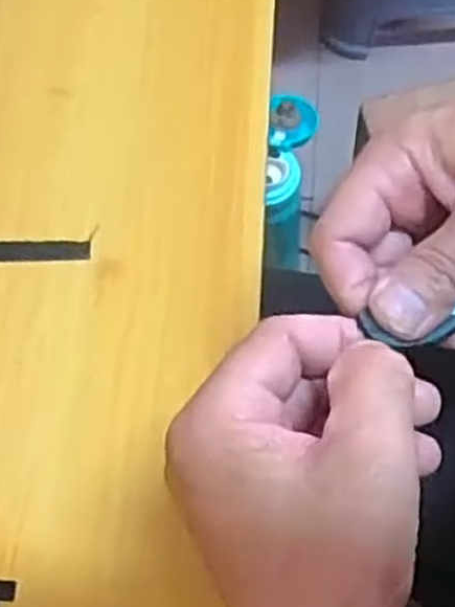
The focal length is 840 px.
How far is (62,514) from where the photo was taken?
36.5 centimetres

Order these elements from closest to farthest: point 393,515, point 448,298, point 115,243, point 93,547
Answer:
1. point 393,515
2. point 448,298
3. point 93,547
4. point 115,243

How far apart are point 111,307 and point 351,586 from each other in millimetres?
212

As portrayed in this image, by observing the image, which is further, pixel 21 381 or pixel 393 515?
pixel 21 381

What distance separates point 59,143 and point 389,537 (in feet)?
0.928

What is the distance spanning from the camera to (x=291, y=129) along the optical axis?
768 millimetres

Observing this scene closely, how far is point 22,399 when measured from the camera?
388 millimetres

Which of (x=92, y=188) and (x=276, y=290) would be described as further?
(x=276, y=290)

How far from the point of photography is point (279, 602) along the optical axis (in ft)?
0.752

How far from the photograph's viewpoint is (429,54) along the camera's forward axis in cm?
103.9

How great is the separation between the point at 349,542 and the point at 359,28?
911mm

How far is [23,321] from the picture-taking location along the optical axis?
402 millimetres

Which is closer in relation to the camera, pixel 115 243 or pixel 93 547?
pixel 93 547

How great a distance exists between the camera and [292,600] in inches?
8.92

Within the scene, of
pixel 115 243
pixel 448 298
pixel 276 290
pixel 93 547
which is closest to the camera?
pixel 448 298

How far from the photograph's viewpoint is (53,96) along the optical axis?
442 millimetres

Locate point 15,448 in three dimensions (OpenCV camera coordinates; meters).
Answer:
(-0.094, 0.065, 0.379)

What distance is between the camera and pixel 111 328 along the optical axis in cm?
39.8

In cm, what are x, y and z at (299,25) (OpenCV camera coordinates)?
(8.9, -33.7, 103.0)

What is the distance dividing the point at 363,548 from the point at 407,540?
0.49 inches

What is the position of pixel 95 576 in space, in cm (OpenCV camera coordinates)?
(-5.5, 11.5, 35.4)

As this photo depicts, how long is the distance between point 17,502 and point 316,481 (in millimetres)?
183

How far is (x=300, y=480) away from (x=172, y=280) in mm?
189
